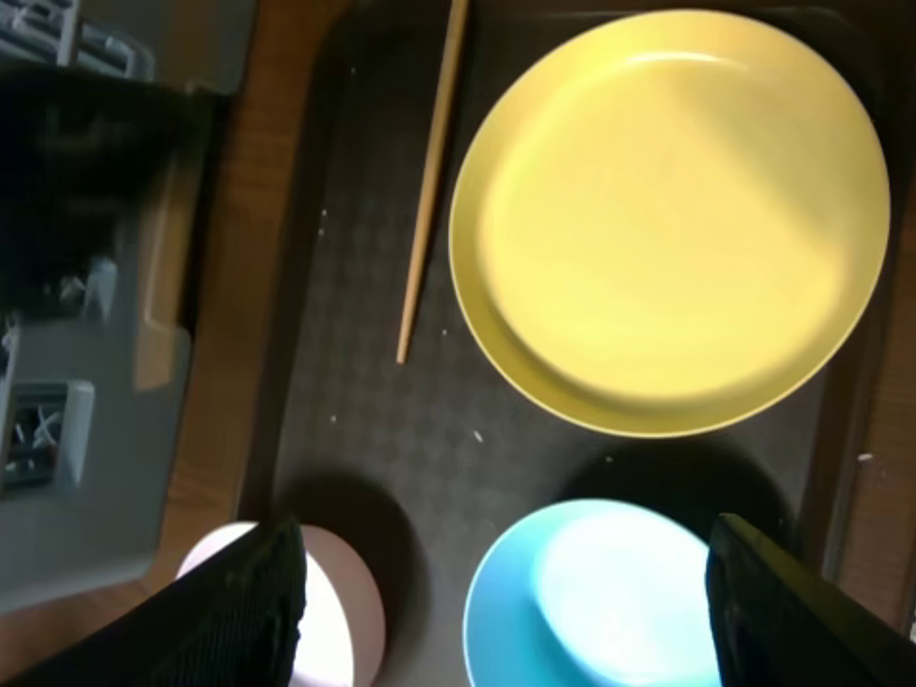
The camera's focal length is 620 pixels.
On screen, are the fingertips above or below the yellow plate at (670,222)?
below
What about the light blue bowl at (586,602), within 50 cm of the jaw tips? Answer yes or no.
yes
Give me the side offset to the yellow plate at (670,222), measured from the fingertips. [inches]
3.0 in to the right
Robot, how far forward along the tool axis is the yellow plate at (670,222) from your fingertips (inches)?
8.0 in
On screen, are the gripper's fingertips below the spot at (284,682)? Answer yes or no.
no
